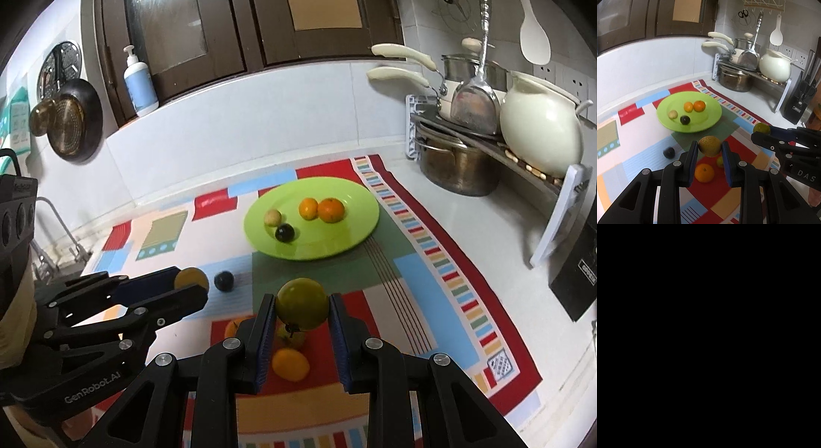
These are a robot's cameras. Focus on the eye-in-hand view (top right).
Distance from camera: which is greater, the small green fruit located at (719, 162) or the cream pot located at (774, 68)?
the cream pot
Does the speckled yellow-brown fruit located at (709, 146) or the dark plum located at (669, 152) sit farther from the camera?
the dark plum
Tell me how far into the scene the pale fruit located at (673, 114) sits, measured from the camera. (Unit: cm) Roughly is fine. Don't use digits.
thirty-one centimetres
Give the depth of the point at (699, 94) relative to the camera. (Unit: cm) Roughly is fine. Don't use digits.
forty-three centimetres
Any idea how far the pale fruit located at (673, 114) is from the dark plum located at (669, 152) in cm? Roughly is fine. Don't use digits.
thirteen centimetres
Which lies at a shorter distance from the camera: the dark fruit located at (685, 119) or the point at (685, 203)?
the point at (685, 203)
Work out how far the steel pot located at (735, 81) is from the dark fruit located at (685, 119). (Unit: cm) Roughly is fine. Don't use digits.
thirty-three centimetres
